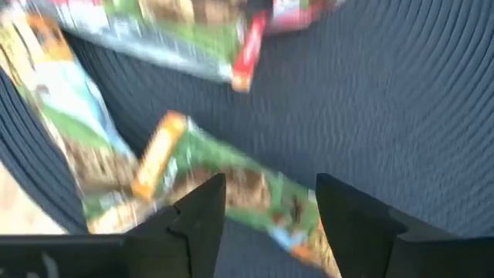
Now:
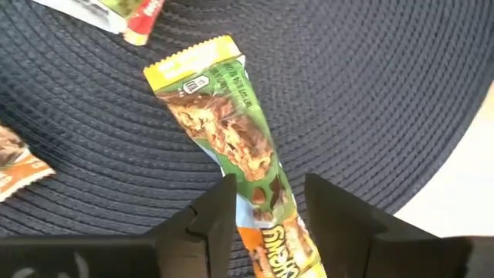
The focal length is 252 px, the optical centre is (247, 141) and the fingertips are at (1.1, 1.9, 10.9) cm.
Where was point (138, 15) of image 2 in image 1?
[240, 61]
